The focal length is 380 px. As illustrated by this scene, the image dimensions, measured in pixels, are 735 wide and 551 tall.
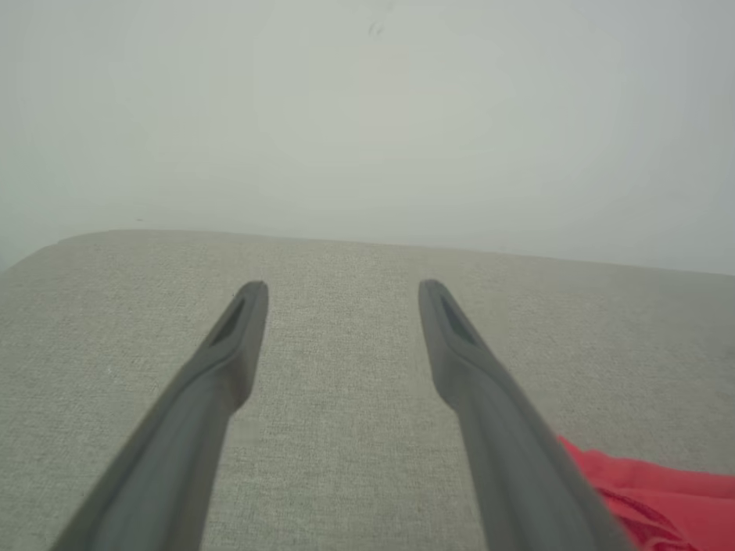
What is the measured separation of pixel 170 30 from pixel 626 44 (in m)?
0.654

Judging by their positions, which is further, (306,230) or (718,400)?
(306,230)

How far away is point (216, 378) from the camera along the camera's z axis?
0.073 metres

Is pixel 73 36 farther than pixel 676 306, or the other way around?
pixel 73 36

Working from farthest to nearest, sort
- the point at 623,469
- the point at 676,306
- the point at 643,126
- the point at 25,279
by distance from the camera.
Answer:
the point at 643,126 > the point at 676,306 > the point at 25,279 > the point at 623,469

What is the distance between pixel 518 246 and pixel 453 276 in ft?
1.041

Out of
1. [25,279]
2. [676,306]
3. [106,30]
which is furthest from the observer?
[106,30]

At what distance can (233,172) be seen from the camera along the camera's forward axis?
0.627 m

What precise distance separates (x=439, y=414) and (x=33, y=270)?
1.441 feet

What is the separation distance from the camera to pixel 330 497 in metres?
0.212

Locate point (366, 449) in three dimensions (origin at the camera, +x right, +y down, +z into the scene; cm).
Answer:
(-0.1, 10.7, 23.9)

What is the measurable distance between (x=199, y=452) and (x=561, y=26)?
0.666 m

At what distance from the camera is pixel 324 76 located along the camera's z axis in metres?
0.552

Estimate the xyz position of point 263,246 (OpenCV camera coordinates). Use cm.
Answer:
(-12.8, -3.6, 47.0)

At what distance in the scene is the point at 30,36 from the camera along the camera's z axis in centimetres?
51.7

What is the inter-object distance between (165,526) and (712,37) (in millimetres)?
811

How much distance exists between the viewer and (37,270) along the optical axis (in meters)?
0.392

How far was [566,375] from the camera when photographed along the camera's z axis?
310 millimetres

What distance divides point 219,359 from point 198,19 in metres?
0.613

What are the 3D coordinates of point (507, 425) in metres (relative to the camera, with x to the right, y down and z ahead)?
(0.024, 0.025, 0.066)

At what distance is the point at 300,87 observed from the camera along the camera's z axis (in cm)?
55.9

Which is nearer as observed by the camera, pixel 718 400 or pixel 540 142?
pixel 718 400

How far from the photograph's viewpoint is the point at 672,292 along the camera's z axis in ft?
1.482
